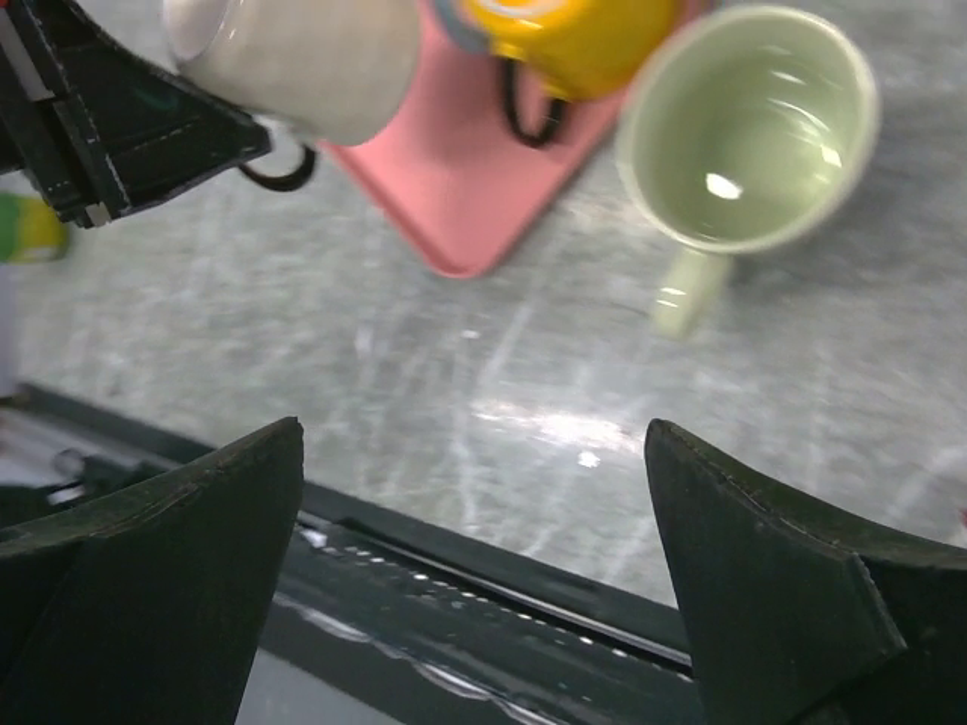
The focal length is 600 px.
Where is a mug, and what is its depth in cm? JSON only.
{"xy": [750, 121], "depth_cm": 28.9}
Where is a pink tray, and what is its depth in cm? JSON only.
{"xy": [458, 185], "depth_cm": 37.2}
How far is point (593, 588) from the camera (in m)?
0.356
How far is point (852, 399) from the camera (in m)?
0.283
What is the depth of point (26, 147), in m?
0.210
